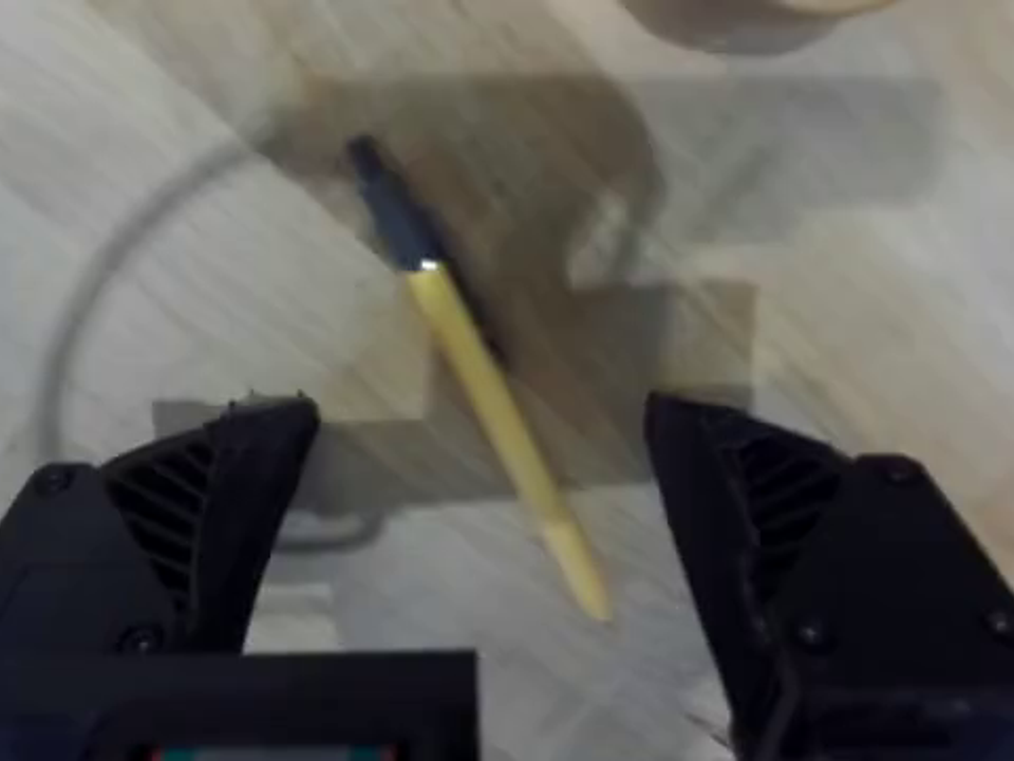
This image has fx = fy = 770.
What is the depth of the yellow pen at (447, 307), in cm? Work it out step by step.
Physical span ≈ 13.9 cm
Edges: (357, 141), (610, 605)
Span in the image = √((610 − 357)² + (605 − 141)²) = 528 px
Depth = focal length × physical span / span in the image = 770 × 13.9 / 528 = 20.3 cm
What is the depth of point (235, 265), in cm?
18.3
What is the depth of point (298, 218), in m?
0.181
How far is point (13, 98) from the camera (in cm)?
17.0
